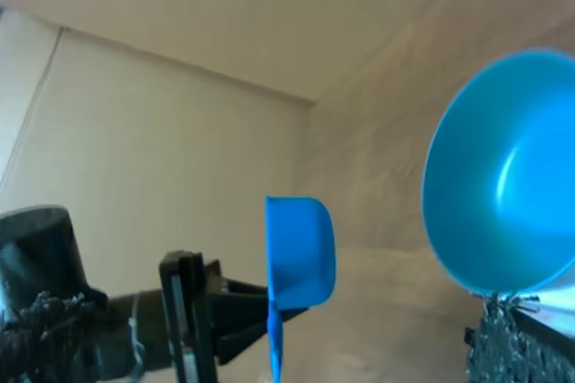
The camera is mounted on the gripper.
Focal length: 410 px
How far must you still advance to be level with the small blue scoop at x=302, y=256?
Roughly 0.161 m.

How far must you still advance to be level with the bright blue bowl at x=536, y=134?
Roughly 0.241 m.

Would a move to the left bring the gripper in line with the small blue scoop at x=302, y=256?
No.

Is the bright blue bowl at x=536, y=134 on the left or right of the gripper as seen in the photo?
Right.

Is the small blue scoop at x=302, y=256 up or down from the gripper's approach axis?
Down.

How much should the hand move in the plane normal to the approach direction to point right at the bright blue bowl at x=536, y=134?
Right by 0.204 m; down by 0.039 m.

